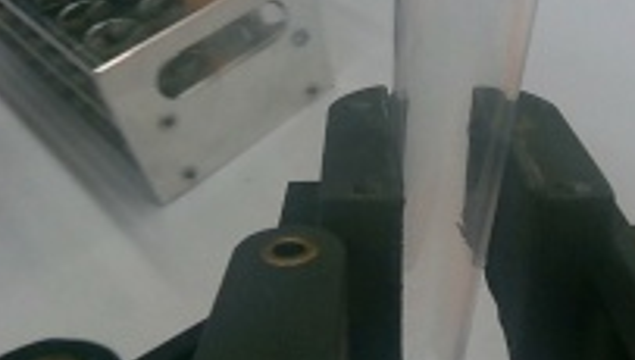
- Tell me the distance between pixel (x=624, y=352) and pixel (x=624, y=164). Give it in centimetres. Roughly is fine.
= 22
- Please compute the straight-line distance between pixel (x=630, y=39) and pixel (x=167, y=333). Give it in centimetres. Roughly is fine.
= 25
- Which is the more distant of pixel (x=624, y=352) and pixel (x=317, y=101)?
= pixel (x=317, y=101)
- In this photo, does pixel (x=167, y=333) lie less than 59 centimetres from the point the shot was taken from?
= yes
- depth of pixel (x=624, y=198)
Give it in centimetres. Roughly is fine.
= 26
